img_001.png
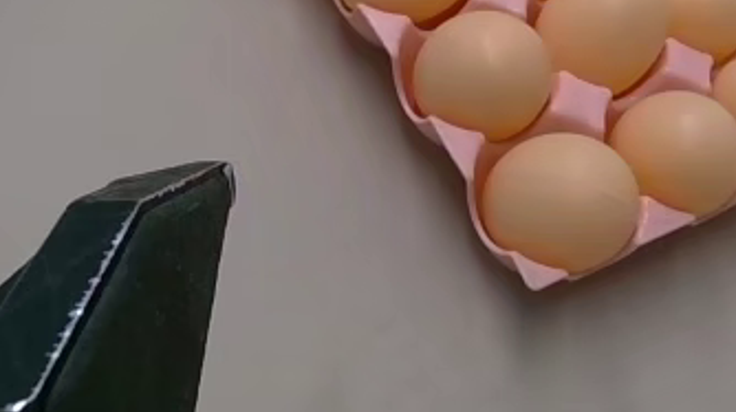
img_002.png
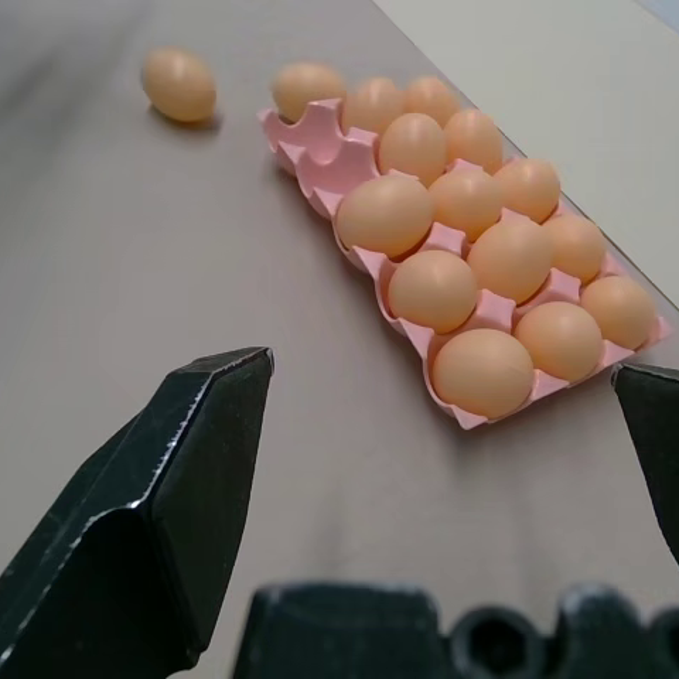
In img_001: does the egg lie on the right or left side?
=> right
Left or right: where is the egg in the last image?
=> right
